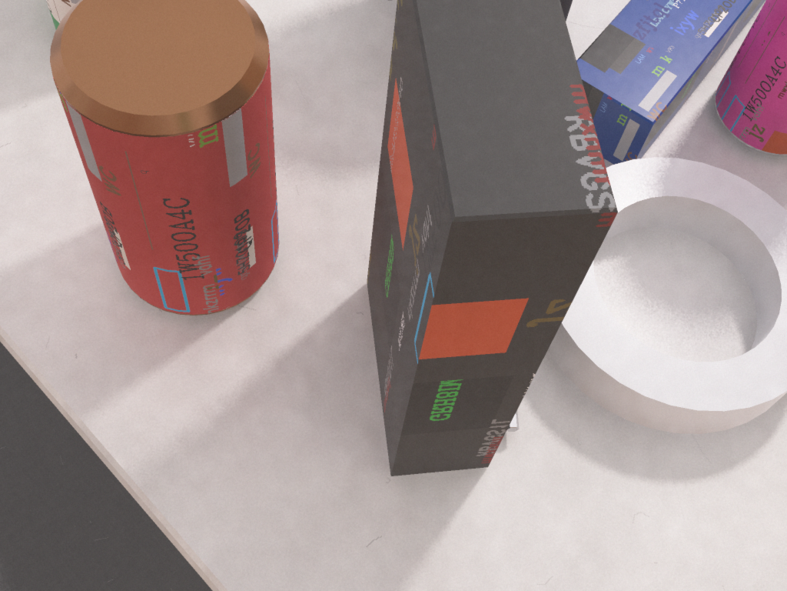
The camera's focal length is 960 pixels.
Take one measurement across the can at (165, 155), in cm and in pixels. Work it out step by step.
Real size ≈ 6.3 cm
Edge pixels: (81, 160), (274, 150)
Size in pixels = √((274 − 81)² + (160 − 150)²) = 193 px
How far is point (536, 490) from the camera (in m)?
0.359
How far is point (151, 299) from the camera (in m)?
0.374
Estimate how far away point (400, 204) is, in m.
0.280
